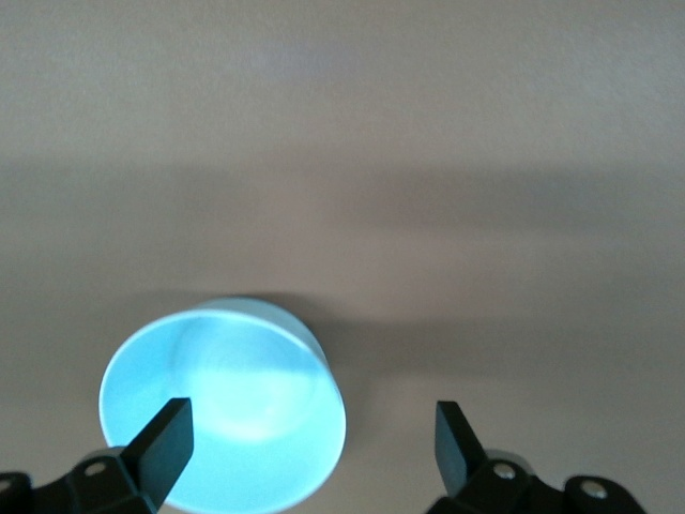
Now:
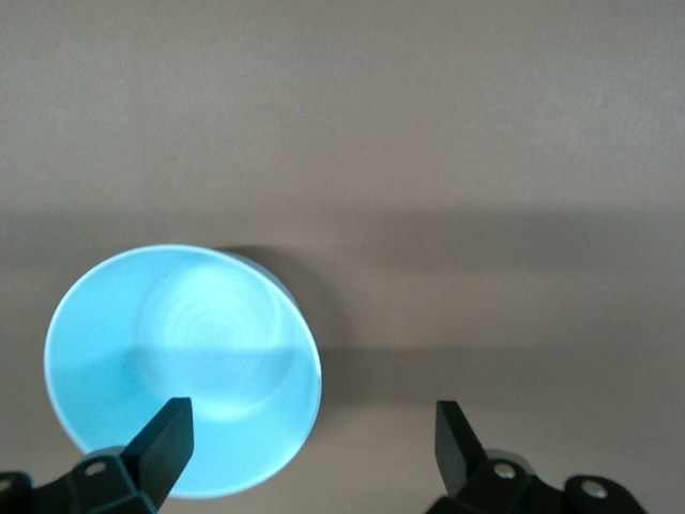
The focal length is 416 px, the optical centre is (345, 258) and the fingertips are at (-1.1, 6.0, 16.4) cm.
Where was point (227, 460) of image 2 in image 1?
[267, 479]
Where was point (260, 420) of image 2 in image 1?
[294, 440]
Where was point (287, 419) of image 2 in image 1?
[318, 442]
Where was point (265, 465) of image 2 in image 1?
[305, 481]
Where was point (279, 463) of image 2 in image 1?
[317, 480]
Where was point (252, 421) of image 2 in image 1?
[286, 441]
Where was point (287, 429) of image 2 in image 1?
[320, 448]
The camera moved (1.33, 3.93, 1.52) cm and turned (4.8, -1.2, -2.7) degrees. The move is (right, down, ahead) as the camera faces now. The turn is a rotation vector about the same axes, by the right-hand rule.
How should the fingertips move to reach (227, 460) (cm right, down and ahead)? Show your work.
Match in image 1: (267, 479)
Lens distortion: small
Corrected for the turn = (267, 479) rotated by (-4.8, 1.2, 2.7) degrees = (261, 521)
Parallax in y = 521 - 460 = 61 px
Pixels from centre = 521 - 258 = 263 px
Depth = (focal length × move down - pixels from centre × move ahead) / parallax = (416 × 3.93 - 263 × 1.52) / 61 = (1634.88 - 399.76) / 61 = 1235.12 / 61 = 20.2 cm
Right of the camera = (x - centre x) × depth / focal length = (227 - 345) × 20.2 / 416 = -5.7 cm
Down from the camera = (y - centre y) × depth / focal length = (460 - 258) × 20.2 / 416 = 9.8 cm
From the fingertips = (right, down, depth) - fingertips = (-5.7, 9.8, 20.2) - (-1.1, 6.0, 16.4) = (-4.6, 3.8, 3.8) cm
Would closing now pinch that exact spot? no
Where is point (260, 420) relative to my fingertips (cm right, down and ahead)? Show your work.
Match in image 1: (294, 440)
Lens distortion: small
Corrected for the turn = (294, 440) rotated by (-4.8, 1.2, 2.7) degrees = (291, 480)
Parallax in y = 480 - 420 = 60 px
Pixels from centre = 480 - 258 = 222 px
Depth = (focal length × move down - pixels from centre × move ahead) / parallax = (416 × 3.93 - 222 × 1.52) / 60 = (1634.88 - 337.44) / 60 = 1297.44 / 60 = 21.6 cm
Right of the camera = (x - centre x) × depth / focal length = (260 - 345) × 21.6 / 416 = -4.4 cm
Down from the camera = (y - centre y) × depth / focal length = (420 - 258) × 21.6 / 416 = 8.4 cm
From the fingertips = (right, down, depth) - fingertips = (-4.4, 8.4, 21.6) - (-1.1, 6.0, 16.4) = (-3.3, 2.4, 5.2) cm
Would closing now pinch that exact spot? no
